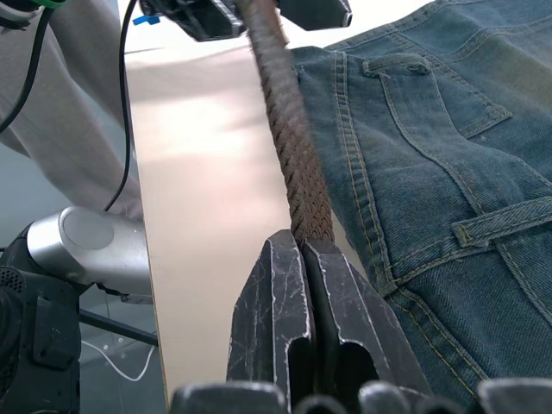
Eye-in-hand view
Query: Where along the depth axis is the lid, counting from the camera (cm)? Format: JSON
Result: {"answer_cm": null}
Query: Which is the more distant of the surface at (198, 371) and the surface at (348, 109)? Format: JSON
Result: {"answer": "surface at (348, 109)"}
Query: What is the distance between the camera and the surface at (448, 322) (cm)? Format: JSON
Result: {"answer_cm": 15.0}
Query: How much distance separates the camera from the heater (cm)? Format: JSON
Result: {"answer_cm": null}
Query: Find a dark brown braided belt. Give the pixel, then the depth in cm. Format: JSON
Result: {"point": [290, 138], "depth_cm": 9.8}
